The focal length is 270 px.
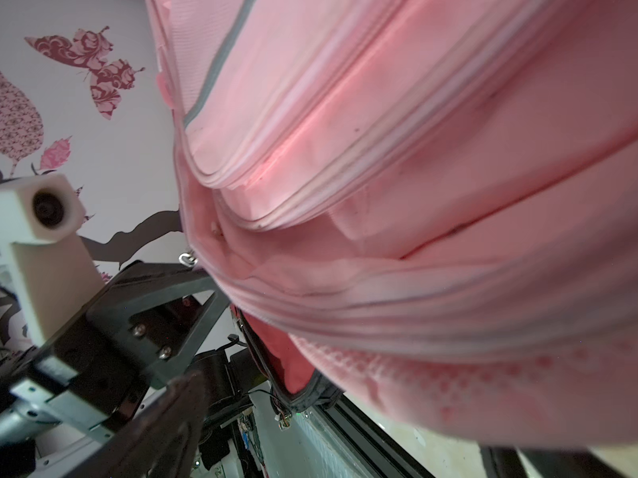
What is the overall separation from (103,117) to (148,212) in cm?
21.0

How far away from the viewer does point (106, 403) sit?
160 millimetres

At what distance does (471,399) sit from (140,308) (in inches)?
6.85

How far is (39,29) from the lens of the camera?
22.08 inches

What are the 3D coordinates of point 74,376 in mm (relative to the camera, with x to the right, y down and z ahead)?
(-126, 67, 149)

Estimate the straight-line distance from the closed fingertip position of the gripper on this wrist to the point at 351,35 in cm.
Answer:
10.3

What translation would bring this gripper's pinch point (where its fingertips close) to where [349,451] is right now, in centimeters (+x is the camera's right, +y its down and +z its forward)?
(2.9, 18.0, 21.6)

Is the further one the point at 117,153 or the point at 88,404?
the point at 117,153

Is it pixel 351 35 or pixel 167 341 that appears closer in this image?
pixel 351 35

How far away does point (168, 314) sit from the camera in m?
0.187

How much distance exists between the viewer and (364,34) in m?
0.068

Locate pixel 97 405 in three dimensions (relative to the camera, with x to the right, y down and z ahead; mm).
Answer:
(-120, 85, 157)

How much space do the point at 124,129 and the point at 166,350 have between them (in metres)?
0.651

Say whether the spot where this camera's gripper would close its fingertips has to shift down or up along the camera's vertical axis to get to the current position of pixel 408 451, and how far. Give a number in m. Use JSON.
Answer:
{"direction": "down", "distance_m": 0.117}

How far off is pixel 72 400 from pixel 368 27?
0.690ft

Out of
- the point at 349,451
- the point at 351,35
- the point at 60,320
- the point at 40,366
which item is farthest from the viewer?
the point at 349,451

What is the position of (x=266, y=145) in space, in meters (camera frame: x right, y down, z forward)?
(-0.020, -0.035, 0.108)

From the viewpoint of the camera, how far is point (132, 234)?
2.158 ft

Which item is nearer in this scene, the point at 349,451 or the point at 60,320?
the point at 60,320

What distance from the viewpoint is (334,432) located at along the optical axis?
13.47 inches

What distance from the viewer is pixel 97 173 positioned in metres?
0.620

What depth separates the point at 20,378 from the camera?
0.481 ft

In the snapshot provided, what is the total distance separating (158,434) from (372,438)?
0.832 ft

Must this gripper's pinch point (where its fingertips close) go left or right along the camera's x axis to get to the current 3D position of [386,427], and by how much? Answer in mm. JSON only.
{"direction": "right", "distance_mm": 55}

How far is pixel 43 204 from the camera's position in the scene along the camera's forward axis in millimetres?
156

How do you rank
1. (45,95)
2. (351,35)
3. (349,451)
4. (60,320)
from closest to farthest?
(351,35), (60,320), (349,451), (45,95)
